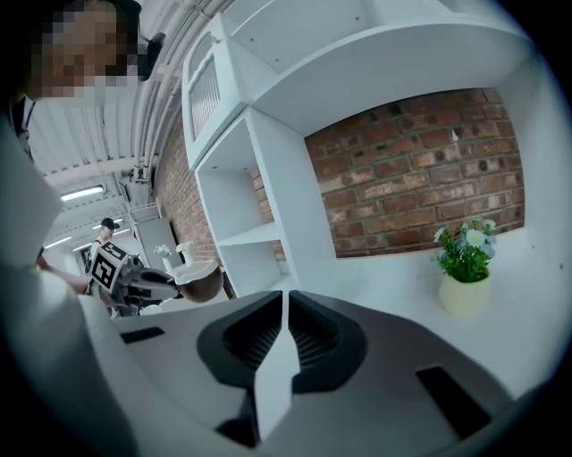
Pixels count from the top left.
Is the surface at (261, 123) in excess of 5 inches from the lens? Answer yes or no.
Yes
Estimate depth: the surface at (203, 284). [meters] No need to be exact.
0.22 meters
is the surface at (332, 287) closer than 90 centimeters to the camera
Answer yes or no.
Yes
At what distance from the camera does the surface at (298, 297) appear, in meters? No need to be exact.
0.09 meters
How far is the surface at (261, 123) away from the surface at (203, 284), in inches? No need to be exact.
13 inches
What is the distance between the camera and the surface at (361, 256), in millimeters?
468 millimeters
